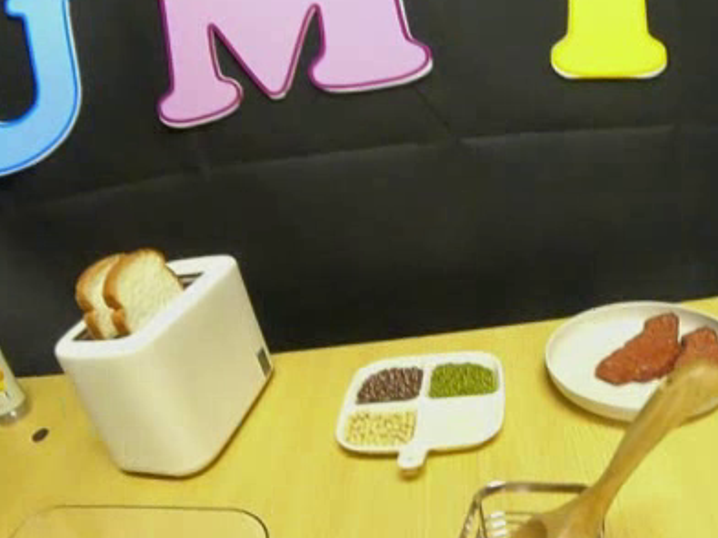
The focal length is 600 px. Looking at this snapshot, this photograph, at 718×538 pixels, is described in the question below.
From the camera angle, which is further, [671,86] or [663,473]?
[671,86]

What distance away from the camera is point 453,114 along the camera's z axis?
0.714 m

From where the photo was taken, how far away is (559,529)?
25.5cm

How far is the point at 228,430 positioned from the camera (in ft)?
1.859

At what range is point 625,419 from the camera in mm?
458

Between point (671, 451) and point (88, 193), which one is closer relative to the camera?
point (671, 451)

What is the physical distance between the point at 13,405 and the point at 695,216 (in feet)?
3.294

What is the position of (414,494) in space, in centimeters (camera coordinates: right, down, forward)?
(3.9, 20.4, 43.8)

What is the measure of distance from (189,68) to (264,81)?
0.342ft

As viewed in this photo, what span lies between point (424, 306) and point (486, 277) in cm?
9.7

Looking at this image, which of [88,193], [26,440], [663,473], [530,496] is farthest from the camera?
[88,193]

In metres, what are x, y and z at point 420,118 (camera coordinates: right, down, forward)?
(0.071, -0.216, 0.717)

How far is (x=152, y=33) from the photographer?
27.04 inches

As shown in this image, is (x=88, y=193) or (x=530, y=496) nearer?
(x=530, y=496)

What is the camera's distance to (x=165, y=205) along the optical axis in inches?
30.11

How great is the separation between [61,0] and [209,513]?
750mm

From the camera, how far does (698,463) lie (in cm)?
37.8

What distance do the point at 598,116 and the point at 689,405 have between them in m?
0.587

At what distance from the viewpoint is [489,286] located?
0.790 metres

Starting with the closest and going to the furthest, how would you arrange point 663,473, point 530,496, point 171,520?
point 530,496 → point 663,473 → point 171,520

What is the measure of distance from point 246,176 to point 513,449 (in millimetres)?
503

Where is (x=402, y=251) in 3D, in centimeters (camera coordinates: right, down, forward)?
(5.6, -2.6, 77.6)

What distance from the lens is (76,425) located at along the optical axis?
662mm
